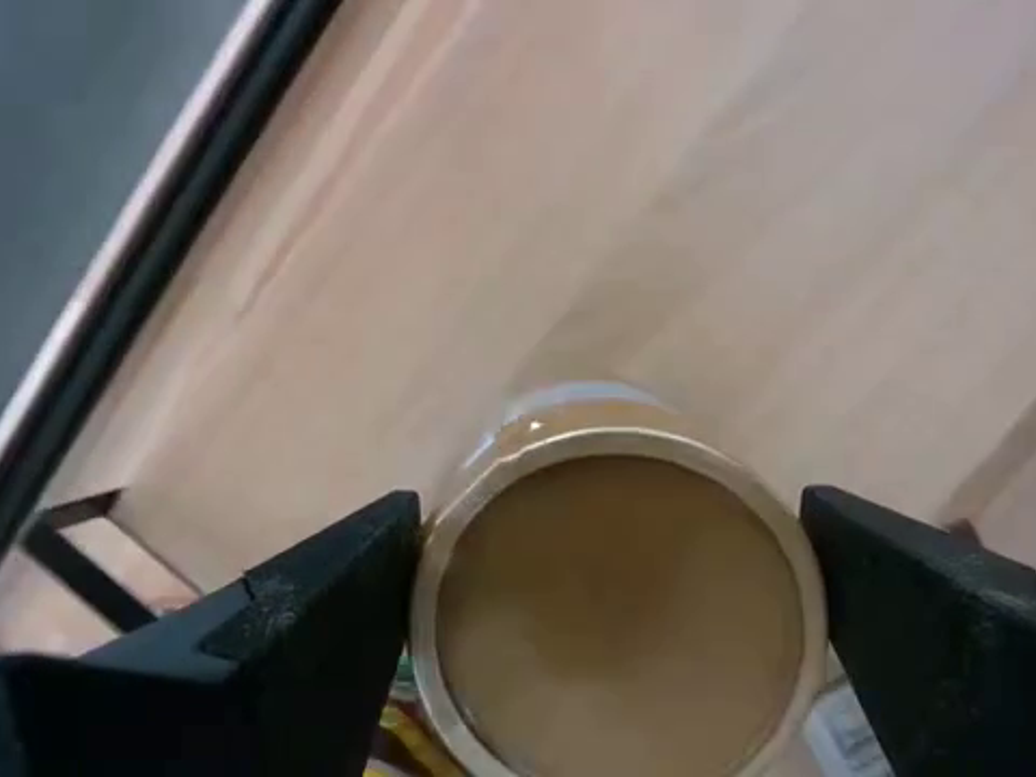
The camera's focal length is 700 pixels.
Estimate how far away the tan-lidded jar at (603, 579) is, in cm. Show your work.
Real span ≈ 5.4 cm
Edges: (415, 579), (821, 579)
Span in pixels = 821 - 415 = 406 px
Distance from the camera = focal length · real span / span in pixels = 700 · 5.4 / 406 = 9.3 cm
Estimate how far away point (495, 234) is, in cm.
20.1
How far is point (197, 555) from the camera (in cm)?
21.9
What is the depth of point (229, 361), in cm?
21.3
